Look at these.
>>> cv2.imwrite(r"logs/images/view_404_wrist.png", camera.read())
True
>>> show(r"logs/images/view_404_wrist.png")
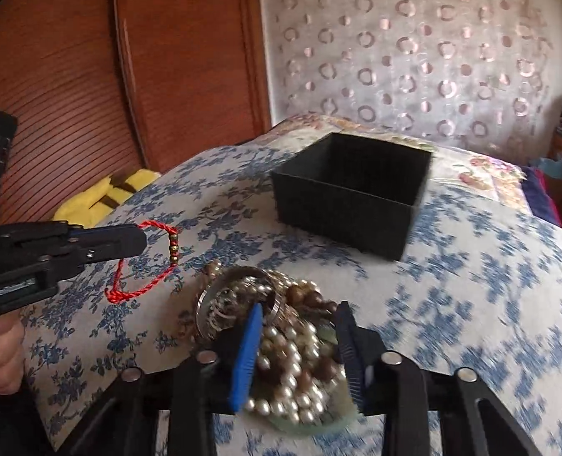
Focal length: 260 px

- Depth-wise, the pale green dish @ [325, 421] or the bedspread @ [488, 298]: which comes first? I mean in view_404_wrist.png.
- The pale green dish
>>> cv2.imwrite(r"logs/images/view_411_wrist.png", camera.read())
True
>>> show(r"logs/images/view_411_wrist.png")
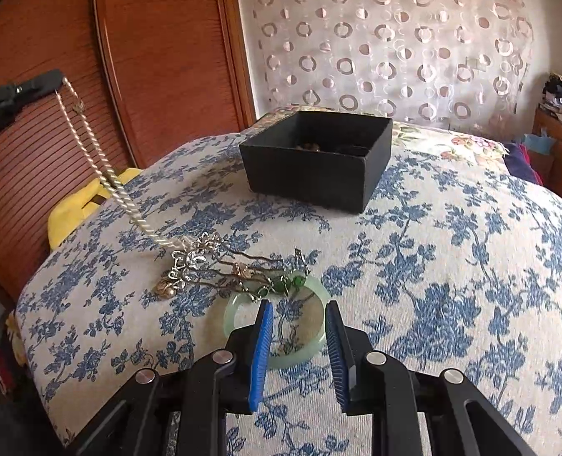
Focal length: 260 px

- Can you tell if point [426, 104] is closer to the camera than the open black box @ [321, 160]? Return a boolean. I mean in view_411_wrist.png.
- False
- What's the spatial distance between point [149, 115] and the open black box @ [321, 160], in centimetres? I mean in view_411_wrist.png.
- Approx. 94.5 cm
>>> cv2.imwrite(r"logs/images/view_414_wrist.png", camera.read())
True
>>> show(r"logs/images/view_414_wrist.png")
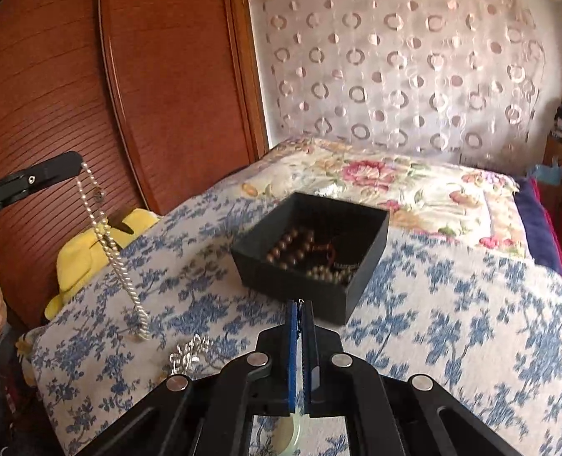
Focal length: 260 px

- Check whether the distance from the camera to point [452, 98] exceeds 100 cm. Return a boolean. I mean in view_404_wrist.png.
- True
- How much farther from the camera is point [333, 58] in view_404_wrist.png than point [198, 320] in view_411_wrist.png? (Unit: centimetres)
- 156.2 cm
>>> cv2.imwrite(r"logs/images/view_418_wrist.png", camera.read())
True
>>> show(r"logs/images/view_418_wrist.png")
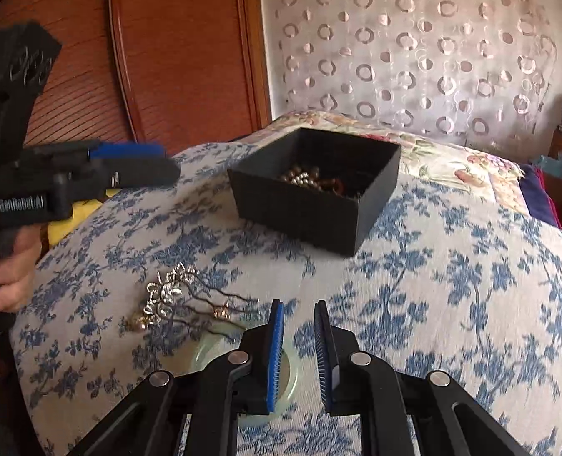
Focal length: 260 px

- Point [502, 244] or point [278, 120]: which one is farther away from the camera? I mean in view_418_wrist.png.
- Point [278, 120]
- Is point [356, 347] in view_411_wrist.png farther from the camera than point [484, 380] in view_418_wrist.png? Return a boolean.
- False
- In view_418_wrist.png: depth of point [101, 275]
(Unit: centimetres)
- Approx. 22.4 cm
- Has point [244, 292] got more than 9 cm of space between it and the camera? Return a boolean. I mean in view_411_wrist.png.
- True
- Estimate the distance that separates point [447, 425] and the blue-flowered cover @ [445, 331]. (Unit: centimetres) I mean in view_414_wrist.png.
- Approx. 18.8 cm
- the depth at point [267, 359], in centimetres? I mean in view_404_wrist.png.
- Approx. 12.8 cm
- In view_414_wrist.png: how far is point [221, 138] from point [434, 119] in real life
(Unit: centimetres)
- Approx. 153.5 cm
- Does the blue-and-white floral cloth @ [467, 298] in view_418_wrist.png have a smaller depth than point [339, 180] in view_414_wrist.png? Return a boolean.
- True
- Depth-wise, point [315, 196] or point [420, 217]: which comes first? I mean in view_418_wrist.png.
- Point [315, 196]
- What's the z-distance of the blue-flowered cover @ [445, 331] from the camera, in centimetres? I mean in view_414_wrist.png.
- Approx. 19.1 cm
